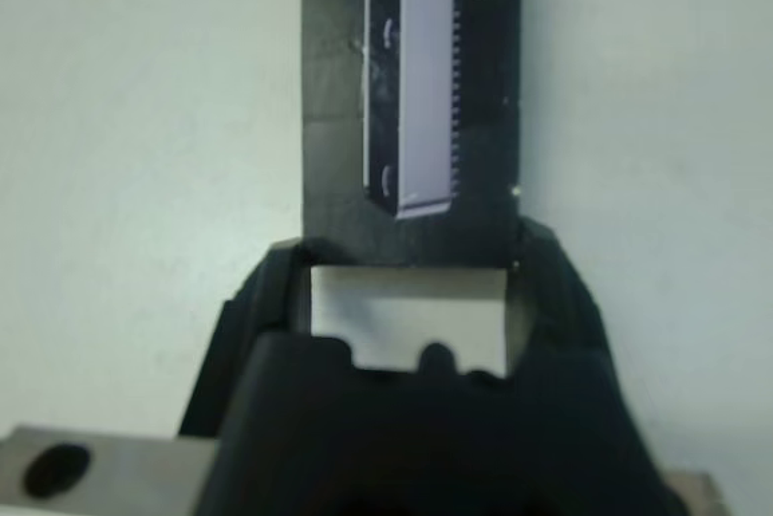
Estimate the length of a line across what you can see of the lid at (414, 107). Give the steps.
Real size ≈ 5.5 cm
Opposite edges: (303, 107), (517, 107)
Apparent size = 517 - 303 = 214 px
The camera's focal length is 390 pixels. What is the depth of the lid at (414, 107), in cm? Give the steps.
Depth = focal length × real size / apparent size = 390 × 5.5 / 214 = 10.0 cm
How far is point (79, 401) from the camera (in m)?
0.125
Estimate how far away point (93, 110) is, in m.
0.145
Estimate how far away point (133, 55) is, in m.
0.147
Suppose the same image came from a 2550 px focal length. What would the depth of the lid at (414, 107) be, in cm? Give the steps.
Depth = focal length × real size / apparent size = 2550 × 5.5 / 214 = 65.5 cm
